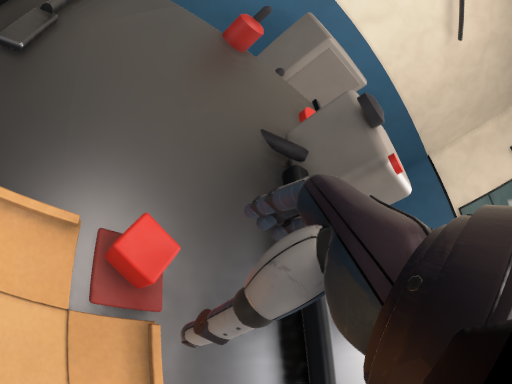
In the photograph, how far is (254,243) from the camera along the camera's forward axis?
38.0cm

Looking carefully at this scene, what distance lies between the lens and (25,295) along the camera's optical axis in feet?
0.43

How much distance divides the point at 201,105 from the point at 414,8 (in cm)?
266.9

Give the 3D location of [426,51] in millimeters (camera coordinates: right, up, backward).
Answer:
(1987, 1638, -2030)

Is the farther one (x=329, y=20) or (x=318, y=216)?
(x=329, y=20)

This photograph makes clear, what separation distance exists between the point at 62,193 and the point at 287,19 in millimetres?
2304

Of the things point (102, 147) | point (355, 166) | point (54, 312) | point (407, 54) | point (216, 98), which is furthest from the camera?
point (407, 54)

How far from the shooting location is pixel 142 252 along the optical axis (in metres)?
0.19

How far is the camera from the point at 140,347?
0.608 ft

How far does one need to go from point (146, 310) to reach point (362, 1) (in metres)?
2.62

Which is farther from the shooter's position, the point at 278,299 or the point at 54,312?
the point at 54,312

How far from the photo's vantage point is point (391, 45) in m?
2.03

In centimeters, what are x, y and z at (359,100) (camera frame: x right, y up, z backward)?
(19.4, 17.1, -40.8)

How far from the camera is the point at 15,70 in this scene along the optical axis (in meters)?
0.18

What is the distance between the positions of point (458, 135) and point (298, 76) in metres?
3.93

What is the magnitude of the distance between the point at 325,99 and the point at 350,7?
1.14 meters

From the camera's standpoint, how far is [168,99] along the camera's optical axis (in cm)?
38.1

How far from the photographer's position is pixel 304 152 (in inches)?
20.77

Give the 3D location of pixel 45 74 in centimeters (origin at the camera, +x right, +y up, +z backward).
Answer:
(-29.2, 16.3, -22.2)

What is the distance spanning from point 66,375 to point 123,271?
0.12m

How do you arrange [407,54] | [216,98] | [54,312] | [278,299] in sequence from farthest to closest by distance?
[407,54]
[216,98]
[54,312]
[278,299]

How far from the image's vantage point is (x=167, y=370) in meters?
0.20
